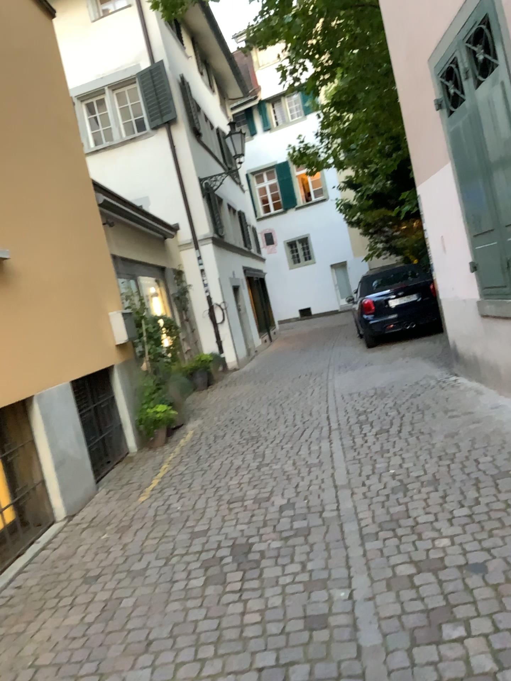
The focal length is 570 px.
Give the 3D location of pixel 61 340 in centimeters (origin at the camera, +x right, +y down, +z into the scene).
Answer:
(-165, 6, 488)

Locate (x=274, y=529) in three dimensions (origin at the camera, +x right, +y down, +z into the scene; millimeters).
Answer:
(118, 1162, 3373)

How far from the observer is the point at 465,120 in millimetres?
4449

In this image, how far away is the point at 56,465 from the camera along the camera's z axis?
439cm

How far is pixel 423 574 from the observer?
2.52m

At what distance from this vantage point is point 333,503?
11.7 ft

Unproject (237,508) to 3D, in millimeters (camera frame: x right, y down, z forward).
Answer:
(-117, 1184, 3857)

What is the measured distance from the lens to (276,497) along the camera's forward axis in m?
3.89

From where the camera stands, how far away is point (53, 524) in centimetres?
432

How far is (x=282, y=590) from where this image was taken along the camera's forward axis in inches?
104

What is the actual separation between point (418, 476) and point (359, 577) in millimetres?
1205

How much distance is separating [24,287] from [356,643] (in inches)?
136

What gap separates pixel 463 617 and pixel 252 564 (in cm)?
115

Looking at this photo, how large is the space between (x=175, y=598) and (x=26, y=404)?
2.07 m

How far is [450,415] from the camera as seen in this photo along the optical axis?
15.9ft

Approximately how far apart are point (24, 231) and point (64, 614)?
3.02 m

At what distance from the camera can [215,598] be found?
2.70 metres
